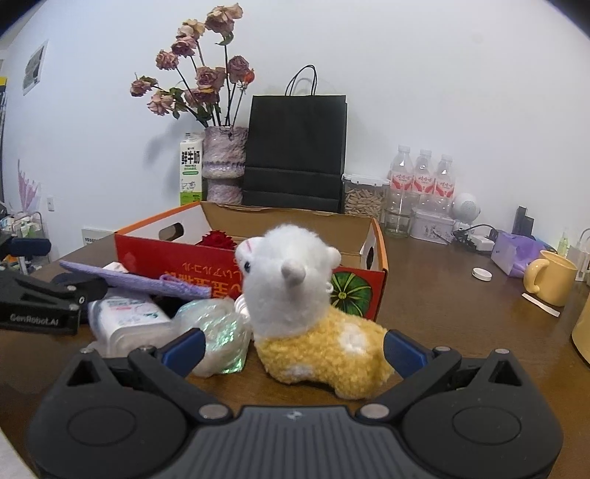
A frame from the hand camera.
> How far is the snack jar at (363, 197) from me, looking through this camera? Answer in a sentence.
The distance from the camera to the snack jar at (363, 197) is 65.4 cm.
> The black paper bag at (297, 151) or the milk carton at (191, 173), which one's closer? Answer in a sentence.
In the comparison between the milk carton at (191, 173) and the black paper bag at (297, 151), the closer to the camera is the black paper bag.
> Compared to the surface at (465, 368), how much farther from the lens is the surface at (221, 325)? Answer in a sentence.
Subtracting the depth of the surface at (465, 368) from that of the surface at (221, 325) gives 12.3 cm.
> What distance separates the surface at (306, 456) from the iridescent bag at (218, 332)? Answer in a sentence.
A string stretched from the surface at (306, 456) to the iridescent bag at (218, 332) would measure 16.5 cm.
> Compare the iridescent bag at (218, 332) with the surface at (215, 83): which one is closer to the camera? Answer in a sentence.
Measured from the camera, the closer of the iridescent bag at (218, 332) and the surface at (215, 83) is the iridescent bag at (218, 332).
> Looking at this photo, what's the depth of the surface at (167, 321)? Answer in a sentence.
From the look of it, the surface at (167, 321) is 20.5 cm from the camera.
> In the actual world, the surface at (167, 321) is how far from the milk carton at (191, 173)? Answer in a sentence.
Taking depth into account, the surface at (167, 321) and the milk carton at (191, 173) are 67.0 cm apart.
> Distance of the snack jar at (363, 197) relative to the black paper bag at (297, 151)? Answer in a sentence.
The black paper bag at (297, 151) and the snack jar at (363, 197) are 20.3 cm apart.
